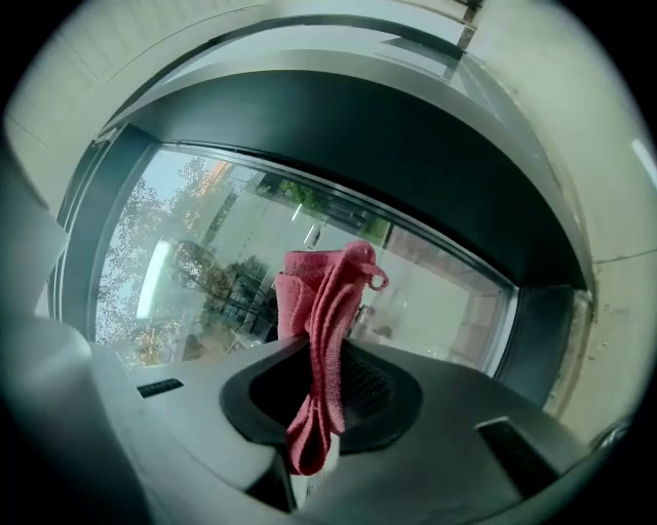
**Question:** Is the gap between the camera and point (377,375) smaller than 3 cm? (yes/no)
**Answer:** no

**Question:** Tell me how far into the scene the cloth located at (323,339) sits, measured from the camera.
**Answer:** 8.9 cm

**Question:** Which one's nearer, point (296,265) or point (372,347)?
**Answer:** point (372,347)

